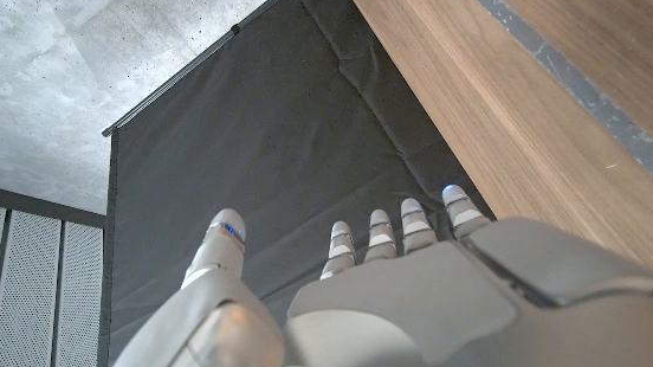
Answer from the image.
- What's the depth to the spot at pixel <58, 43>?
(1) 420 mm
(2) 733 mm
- 2
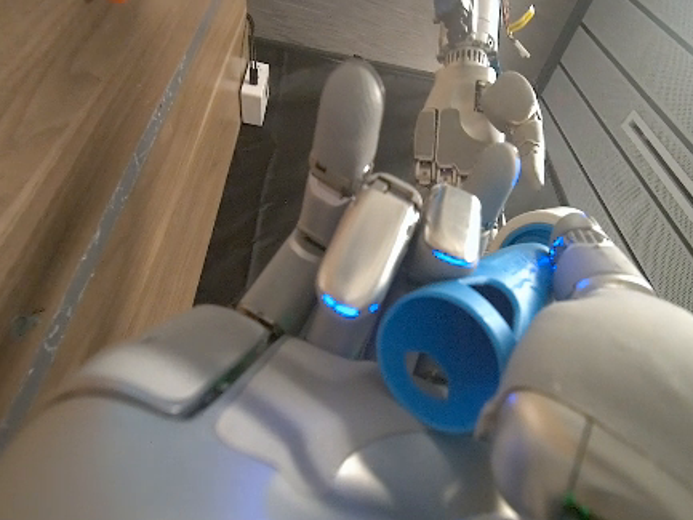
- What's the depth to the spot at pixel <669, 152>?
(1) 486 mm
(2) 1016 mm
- 2
